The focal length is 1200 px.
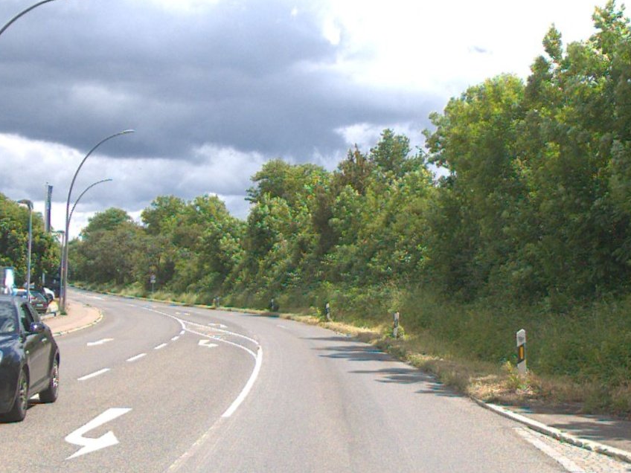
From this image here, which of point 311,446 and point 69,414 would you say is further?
point 69,414

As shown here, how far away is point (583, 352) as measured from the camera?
2026 centimetres

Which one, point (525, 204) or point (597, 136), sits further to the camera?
point (525, 204)

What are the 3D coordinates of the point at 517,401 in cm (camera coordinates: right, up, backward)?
(298, -231, -1747)

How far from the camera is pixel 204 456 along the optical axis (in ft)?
38.0

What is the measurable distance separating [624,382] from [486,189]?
14.8m

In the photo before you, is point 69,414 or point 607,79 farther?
point 607,79

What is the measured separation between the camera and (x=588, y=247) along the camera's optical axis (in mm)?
25376

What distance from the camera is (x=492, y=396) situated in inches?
695

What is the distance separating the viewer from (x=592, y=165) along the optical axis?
26630 mm

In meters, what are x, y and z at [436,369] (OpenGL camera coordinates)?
(2.48, -2.60, -24.37)

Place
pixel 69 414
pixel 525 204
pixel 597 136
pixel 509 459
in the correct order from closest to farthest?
pixel 509 459 < pixel 69 414 < pixel 597 136 < pixel 525 204

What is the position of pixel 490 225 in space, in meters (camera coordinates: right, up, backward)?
(4.72, 0.27, -32.15)

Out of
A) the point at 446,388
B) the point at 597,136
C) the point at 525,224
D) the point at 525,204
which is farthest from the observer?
the point at 525,224

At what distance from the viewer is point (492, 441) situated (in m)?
12.9

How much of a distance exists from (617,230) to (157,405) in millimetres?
12692

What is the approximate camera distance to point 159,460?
36.3 feet

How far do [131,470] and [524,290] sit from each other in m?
20.9

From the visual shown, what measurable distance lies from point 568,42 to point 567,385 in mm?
10868

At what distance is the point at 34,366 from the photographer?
49.1 feet

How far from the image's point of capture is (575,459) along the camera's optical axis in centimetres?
1153

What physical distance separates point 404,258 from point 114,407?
3611 centimetres

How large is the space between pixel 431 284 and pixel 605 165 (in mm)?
20238
